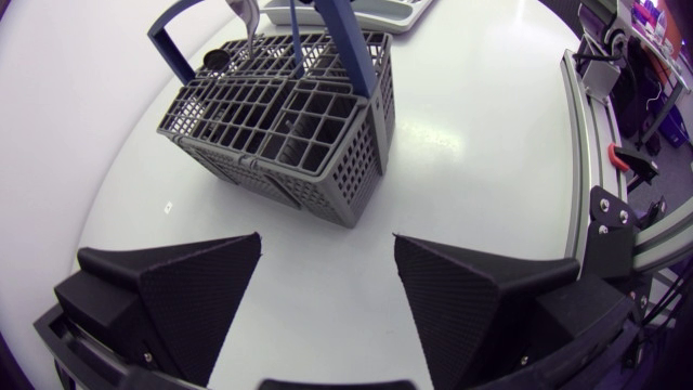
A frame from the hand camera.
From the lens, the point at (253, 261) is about 0.099 metres away.
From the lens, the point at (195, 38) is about 0.571 metres away.
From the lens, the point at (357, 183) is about 0.197 metres away.
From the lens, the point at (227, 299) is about 0.073 metres away.
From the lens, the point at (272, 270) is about 0.240 metres away.
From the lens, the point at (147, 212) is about 0.330 metres away.
